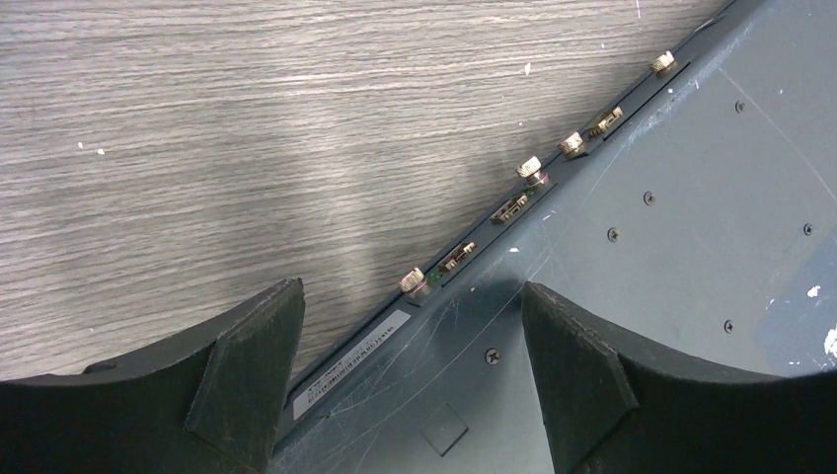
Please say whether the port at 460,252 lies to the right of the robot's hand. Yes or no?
yes
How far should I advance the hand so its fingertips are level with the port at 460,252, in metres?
approx. 0.020 metres
